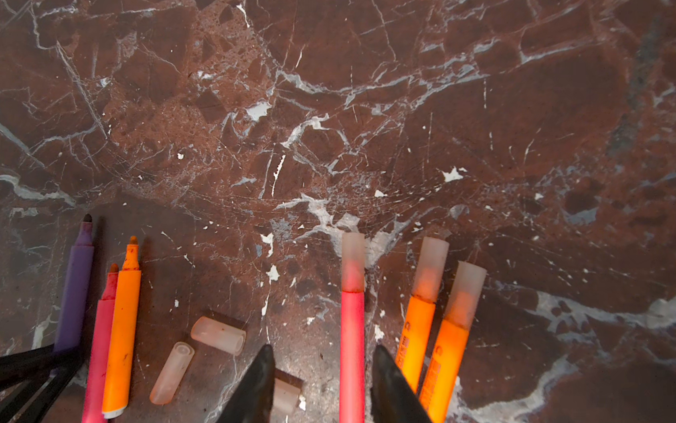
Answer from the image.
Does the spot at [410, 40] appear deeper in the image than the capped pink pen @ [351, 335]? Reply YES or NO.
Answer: YES
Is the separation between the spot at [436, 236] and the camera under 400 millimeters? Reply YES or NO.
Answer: YES
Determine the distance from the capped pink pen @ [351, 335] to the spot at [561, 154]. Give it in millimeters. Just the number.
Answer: 171
